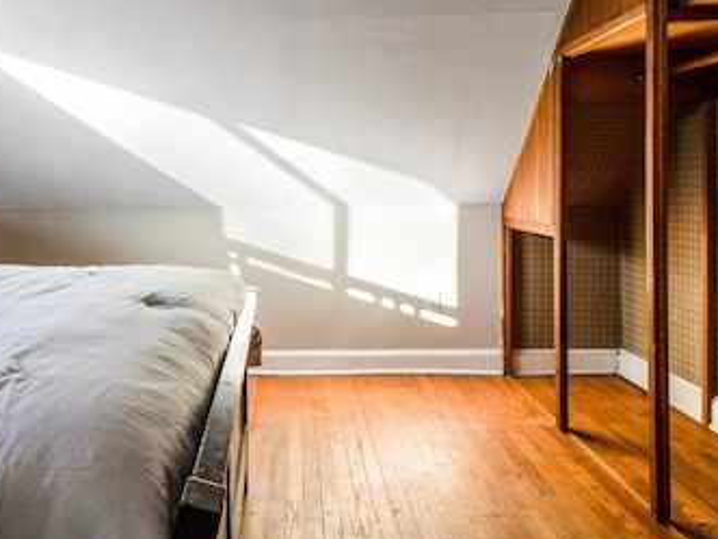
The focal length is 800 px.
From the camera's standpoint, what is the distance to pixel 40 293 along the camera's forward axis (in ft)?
5.95

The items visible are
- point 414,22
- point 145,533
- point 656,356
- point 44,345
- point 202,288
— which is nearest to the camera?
point 145,533

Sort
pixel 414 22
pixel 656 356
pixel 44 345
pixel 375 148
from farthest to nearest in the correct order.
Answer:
pixel 375 148, pixel 414 22, pixel 656 356, pixel 44 345

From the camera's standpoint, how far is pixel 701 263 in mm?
3312

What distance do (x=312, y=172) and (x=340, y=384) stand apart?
1.01m

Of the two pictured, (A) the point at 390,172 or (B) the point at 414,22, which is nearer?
(B) the point at 414,22

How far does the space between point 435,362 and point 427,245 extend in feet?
1.89

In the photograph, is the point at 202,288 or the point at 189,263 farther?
the point at 189,263

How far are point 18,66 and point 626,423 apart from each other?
112 inches

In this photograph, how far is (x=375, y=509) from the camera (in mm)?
2391

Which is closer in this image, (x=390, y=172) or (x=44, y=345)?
(x=44, y=345)

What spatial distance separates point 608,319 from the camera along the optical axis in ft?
13.5

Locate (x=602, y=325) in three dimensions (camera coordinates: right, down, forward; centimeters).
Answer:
(117, 27, 412)

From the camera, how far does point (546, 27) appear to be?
123 inches

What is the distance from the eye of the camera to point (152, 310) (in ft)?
5.22

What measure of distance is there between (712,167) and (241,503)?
2157 mm

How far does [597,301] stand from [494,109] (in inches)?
46.7

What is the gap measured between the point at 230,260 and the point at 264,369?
1.86 feet

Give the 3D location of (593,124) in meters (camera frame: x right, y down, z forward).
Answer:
(0.95, -0.60, 3.49)

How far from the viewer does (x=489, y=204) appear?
406cm

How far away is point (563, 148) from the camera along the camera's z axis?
3.12 meters

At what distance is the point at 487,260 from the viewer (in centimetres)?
408

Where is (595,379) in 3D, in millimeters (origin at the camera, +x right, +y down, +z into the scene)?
(1107, 525, 4025)
